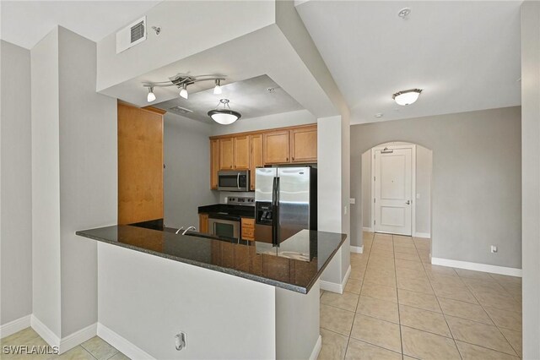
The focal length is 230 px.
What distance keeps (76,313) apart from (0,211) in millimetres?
1160

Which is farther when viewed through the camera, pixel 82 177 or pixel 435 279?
pixel 435 279

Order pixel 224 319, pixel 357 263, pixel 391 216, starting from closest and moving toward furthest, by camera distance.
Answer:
pixel 224 319 → pixel 357 263 → pixel 391 216

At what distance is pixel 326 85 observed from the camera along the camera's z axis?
2229mm

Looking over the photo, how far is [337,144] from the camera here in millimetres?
2957

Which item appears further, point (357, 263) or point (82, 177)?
point (357, 263)

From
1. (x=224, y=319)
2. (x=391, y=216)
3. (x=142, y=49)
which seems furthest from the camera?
(x=391, y=216)

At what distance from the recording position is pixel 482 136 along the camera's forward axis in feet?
12.0

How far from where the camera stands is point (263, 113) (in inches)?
162

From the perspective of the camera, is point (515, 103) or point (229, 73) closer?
point (229, 73)

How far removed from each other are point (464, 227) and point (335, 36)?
3.90 m

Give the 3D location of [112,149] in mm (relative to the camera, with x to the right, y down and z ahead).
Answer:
(-1577, -309, 2258)

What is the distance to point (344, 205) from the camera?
3.16m

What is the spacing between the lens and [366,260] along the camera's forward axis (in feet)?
13.7

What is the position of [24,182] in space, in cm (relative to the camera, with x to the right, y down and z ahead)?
(-233, 3, 214)

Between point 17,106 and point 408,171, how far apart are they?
23.6ft

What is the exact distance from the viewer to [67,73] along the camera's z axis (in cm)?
193

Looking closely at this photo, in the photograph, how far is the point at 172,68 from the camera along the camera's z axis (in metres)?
1.66

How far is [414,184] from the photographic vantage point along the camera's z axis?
232 inches

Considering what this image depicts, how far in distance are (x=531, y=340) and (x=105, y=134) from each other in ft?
11.2

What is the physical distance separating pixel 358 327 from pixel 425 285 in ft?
5.23

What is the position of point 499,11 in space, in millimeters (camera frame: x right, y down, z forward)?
(1517, -1110, 1486)

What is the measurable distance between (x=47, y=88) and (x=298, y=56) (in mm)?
2193
